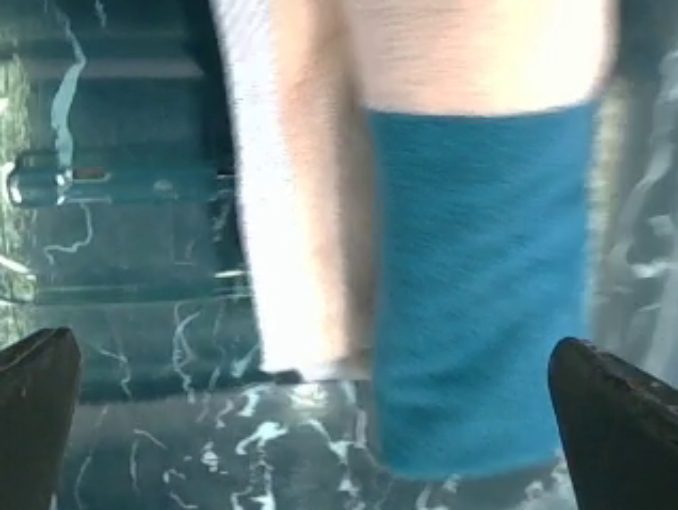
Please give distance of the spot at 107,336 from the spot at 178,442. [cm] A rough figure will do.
6 cm
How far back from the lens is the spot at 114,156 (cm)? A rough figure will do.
30 cm
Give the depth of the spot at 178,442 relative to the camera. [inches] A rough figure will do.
14 in
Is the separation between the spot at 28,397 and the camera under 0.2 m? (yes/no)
Yes
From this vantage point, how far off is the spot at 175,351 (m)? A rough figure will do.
0.33 m
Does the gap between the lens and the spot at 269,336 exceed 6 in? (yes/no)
Yes
